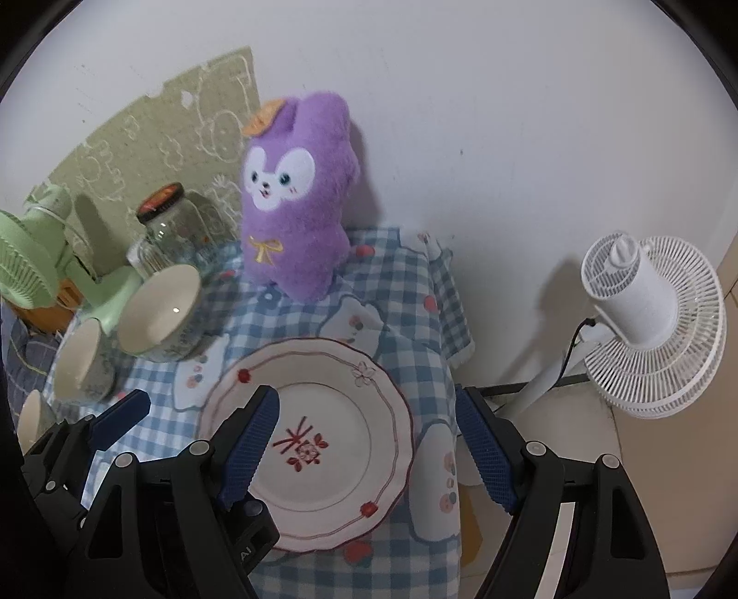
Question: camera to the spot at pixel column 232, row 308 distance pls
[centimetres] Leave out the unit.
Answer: 31.9

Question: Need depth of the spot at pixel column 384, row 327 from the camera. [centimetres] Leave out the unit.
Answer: 27.1

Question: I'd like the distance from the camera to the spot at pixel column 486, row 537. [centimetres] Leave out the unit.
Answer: 65.1

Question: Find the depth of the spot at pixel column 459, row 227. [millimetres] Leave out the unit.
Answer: 380

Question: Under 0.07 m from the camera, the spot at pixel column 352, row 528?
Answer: no

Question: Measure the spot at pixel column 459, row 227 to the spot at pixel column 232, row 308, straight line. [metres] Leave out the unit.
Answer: 0.325

